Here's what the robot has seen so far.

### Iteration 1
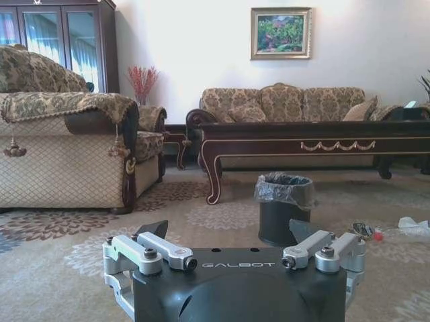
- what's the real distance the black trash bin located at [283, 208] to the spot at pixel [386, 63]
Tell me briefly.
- 11.7 feet

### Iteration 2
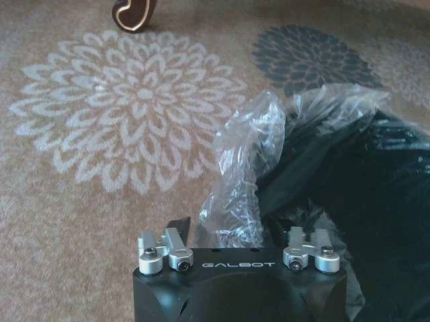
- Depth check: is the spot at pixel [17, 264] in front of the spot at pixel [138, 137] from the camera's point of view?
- Yep

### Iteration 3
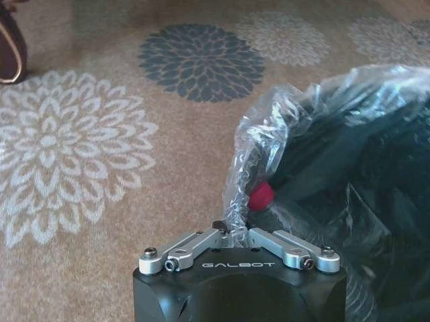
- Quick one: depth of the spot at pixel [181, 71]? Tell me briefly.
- Around 2.5 feet.

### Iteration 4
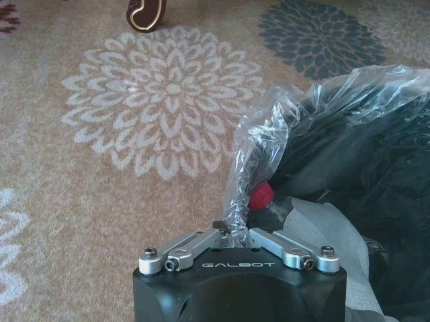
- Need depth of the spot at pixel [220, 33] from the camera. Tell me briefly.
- The camera is 2.4 feet from the spot at pixel [220, 33].
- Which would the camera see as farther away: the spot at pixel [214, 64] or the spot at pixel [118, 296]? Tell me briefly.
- My answer is the spot at pixel [214, 64].
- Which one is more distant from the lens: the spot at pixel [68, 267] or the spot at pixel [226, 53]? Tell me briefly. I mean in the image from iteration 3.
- the spot at pixel [226, 53]
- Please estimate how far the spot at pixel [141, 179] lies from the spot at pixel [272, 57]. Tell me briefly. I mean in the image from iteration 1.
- I get 8.8 feet.
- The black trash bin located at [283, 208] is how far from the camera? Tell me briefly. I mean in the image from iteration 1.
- The black trash bin located at [283, 208] sits about 3.5 feet away.
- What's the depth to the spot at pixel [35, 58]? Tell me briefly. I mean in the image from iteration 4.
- About 1.9 feet.
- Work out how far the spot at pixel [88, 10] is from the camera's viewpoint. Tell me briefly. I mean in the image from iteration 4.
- 2.3 feet, roughly.
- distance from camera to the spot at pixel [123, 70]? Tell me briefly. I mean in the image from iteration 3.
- 2.4 feet.
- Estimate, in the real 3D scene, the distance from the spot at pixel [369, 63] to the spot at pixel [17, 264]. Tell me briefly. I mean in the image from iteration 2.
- Just about 3.2 feet.
